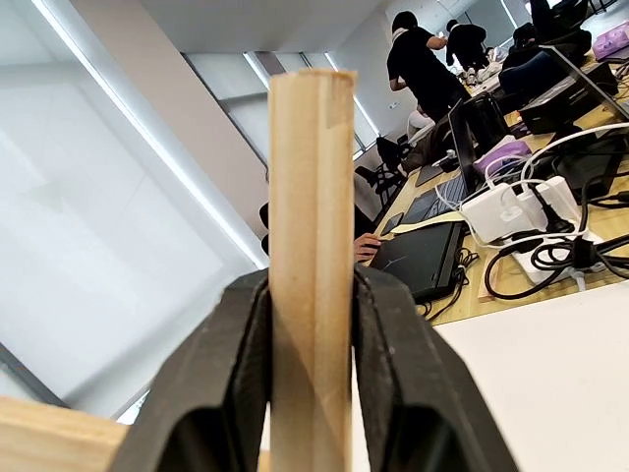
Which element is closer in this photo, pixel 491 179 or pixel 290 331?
pixel 290 331

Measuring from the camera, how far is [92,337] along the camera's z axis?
125.5 centimetres

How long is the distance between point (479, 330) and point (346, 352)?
387mm

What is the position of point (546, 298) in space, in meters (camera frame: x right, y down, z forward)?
(0.298, 0.057, 0.383)

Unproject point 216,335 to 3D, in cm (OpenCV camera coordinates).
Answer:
(-2.1, 1.8, 6.4)

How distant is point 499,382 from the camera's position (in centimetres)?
31.8

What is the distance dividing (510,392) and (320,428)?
0.310 metres

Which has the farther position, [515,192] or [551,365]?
[515,192]

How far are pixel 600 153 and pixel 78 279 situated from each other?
68.71 inches

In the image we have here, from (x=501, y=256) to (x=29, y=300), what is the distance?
5.148 ft

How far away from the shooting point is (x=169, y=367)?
0.060m

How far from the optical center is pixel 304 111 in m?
0.076

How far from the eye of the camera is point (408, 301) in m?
0.073

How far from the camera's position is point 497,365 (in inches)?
13.23

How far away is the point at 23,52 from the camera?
1.479 m

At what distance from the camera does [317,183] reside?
76 millimetres

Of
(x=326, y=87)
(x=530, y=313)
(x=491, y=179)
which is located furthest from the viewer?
(x=491, y=179)

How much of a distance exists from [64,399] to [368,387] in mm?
1508

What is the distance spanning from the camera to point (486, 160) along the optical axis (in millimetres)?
854

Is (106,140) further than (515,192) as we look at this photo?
Yes

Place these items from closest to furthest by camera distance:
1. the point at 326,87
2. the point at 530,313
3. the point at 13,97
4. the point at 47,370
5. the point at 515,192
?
1. the point at 326,87
2. the point at 530,313
3. the point at 515,192
4. the point at 47,370
5. the point at 13,97

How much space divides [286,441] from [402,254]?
705mm

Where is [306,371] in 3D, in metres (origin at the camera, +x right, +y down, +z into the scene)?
(-0.002, 0.031, 0.078)
